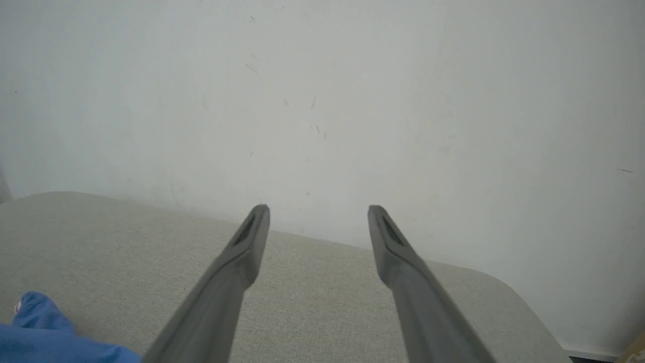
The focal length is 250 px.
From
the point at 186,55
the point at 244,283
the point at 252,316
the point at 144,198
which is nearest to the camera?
the point at 244,283

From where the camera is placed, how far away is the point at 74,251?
1.219 feet

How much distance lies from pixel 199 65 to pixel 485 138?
64.0cm

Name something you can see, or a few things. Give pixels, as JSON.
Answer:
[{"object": "garment", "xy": [46, 338]}]

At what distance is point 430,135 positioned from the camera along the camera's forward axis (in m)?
0.522

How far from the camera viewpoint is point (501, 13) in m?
0.431

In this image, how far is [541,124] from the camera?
475 mm

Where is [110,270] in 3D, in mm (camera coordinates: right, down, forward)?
(-300, 129, 344)

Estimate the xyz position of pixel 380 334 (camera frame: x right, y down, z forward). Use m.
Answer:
(0.075, 0.193, 0.307)

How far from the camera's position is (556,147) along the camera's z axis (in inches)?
19.07

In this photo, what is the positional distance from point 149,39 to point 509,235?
944 millimetres

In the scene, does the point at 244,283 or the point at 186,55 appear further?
the point at 186,55

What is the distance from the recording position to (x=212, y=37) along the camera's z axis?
0.534 metres

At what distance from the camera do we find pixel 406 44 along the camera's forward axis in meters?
0.475

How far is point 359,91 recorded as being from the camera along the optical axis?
0.519 meters

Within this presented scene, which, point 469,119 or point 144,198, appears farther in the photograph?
point 144,198

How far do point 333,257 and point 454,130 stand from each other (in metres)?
0.356

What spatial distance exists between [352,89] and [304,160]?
0.191m
